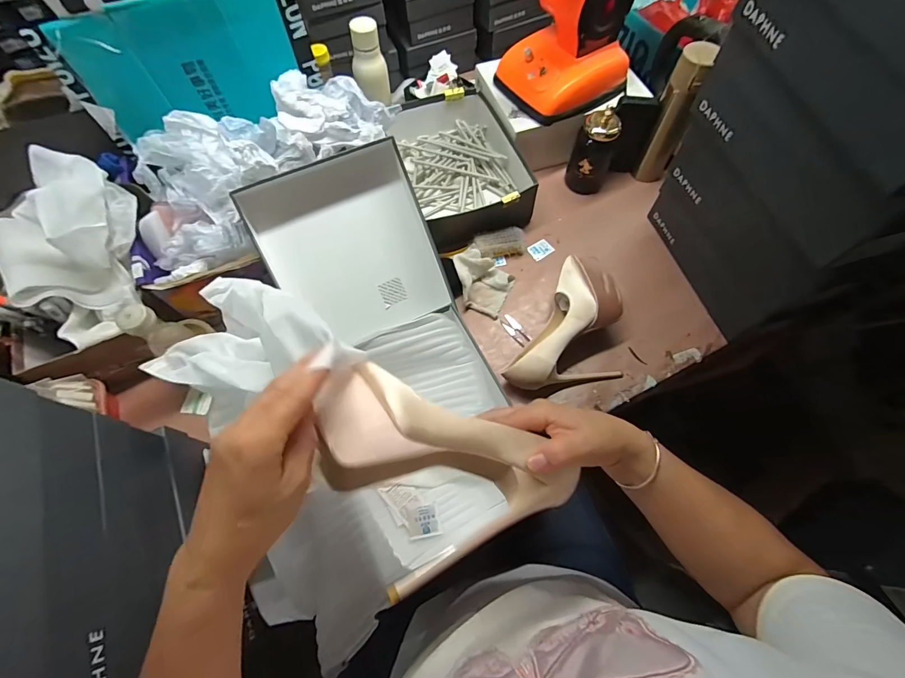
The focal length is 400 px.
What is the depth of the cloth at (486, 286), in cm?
72.4
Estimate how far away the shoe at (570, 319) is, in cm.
64.5
